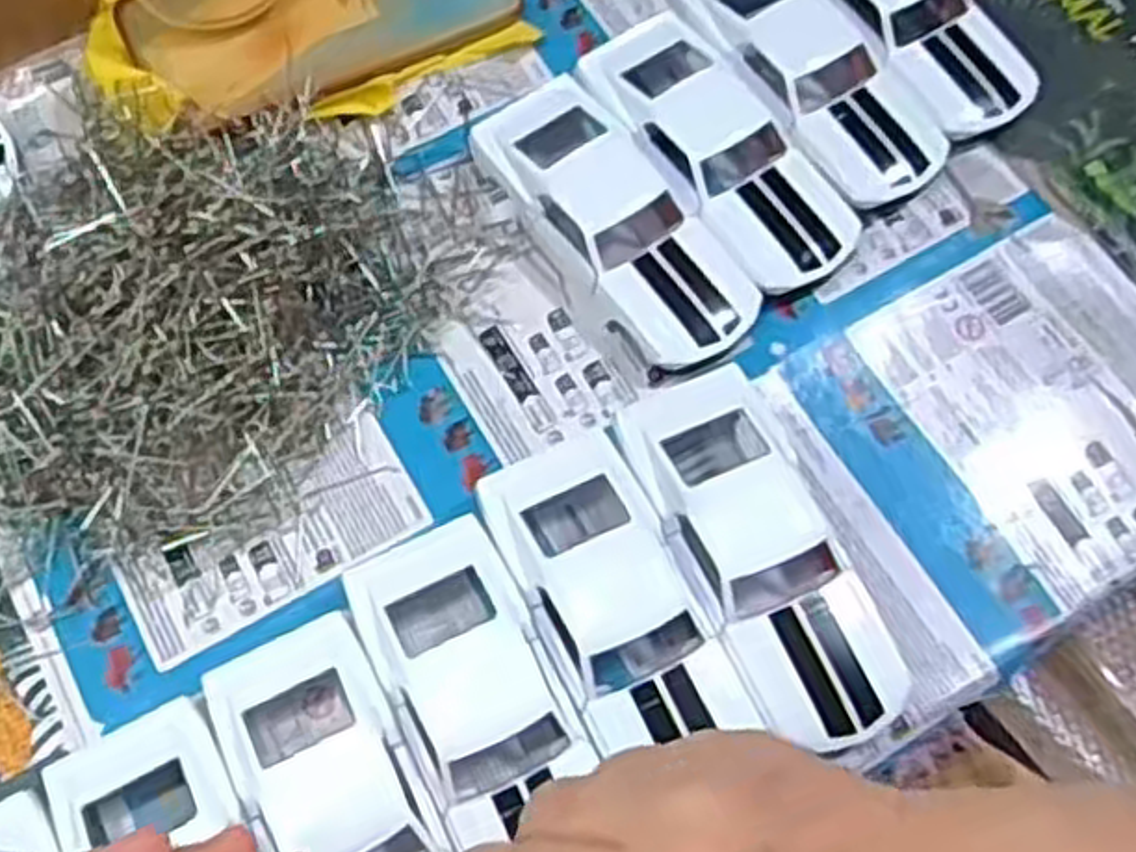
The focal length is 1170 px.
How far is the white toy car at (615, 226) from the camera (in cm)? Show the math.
Edge pixels: (509, 104), (717, 363)
True size ≈ 13.1 cm
Apparent size = √((717 − 509)² + (363 − 104)²) = 332 px
Depth = focal length × true size ÷ apparent size = 1170 × 13.1 ÷ 332 = 46.2 cm
